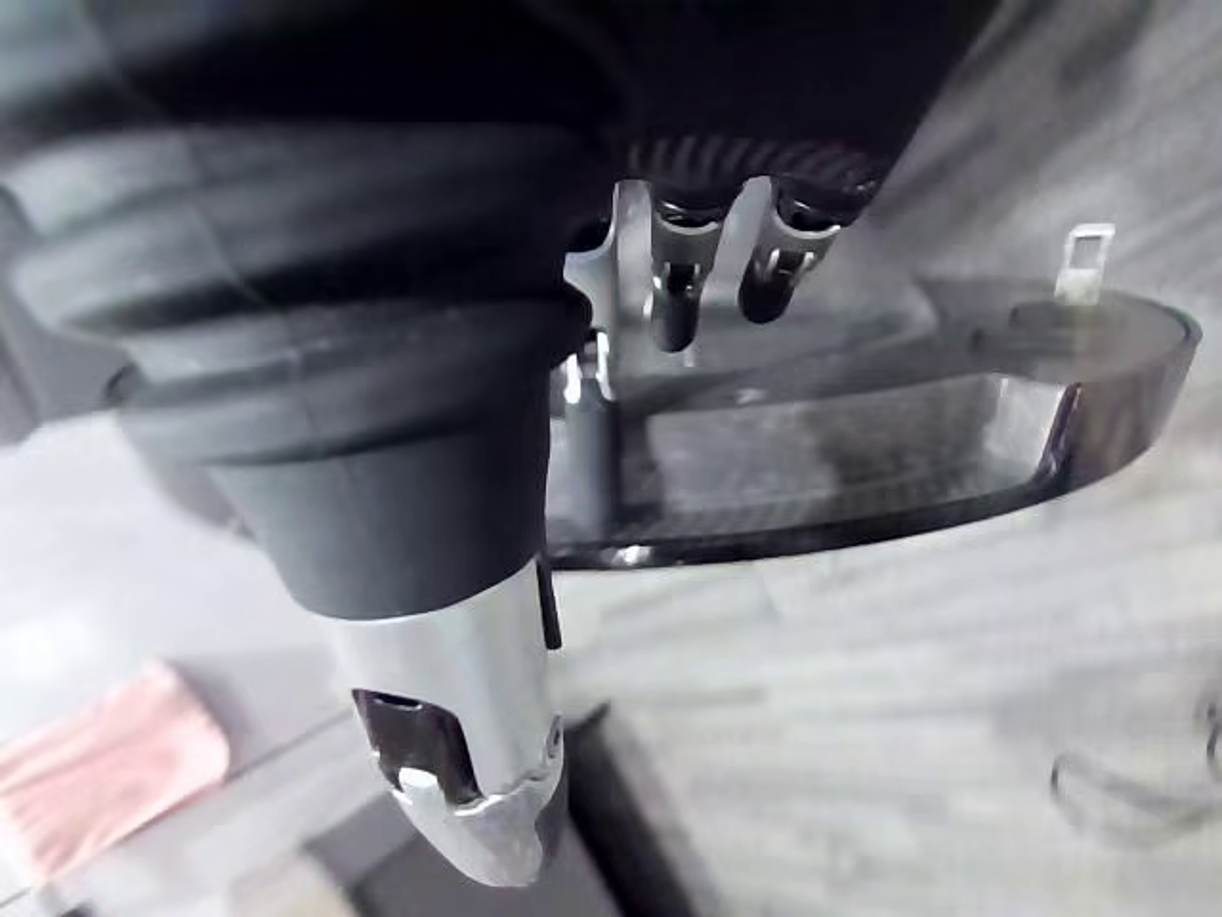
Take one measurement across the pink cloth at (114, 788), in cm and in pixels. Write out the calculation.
Physical size ~ 22.7 cm
Endpoints: (74, 716), (137, 828)
Apparent size = sqrt((137 - 74)**2 + (828 - 716)**2) = 129 px
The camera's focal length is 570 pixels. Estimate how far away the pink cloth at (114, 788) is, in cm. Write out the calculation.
Distance from the camera = focal length * physical size / apparent size = 570 * 22.7 / 129 = 100.3 cm
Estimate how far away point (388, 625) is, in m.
0.075
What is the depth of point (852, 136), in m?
0.066
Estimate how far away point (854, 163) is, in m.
0.072
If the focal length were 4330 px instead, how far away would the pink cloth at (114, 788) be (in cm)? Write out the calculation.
Distance from the camera = focal length * physical size / apparent size = 4330 * 22.7 / 129 = 761.9 cm
